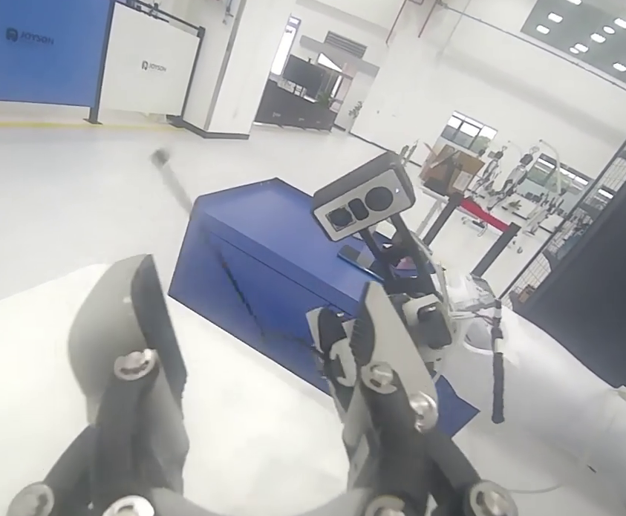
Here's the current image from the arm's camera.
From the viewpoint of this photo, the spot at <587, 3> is 5.525 m away.
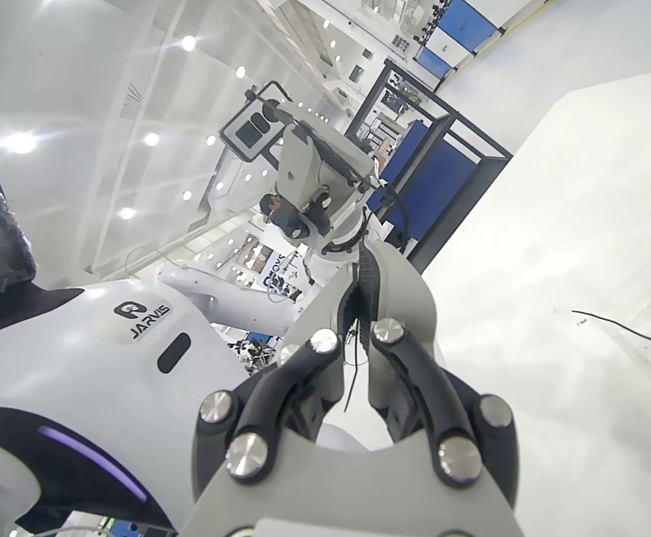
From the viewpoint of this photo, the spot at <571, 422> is 0.274 m away.
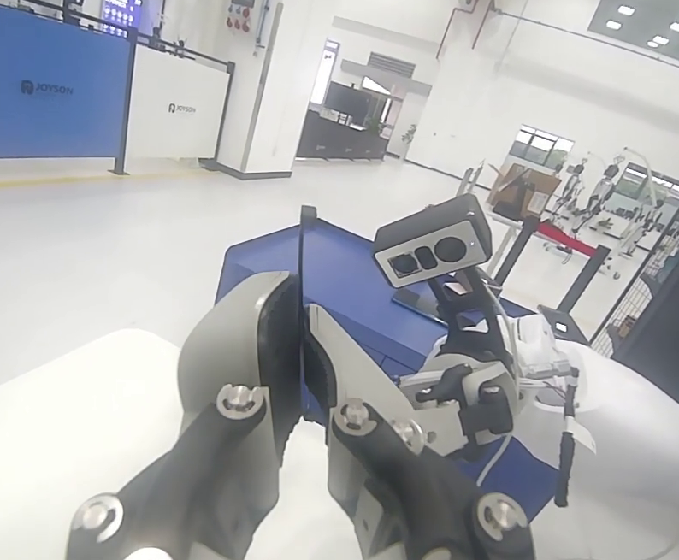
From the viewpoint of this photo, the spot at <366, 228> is 4.025 m away.
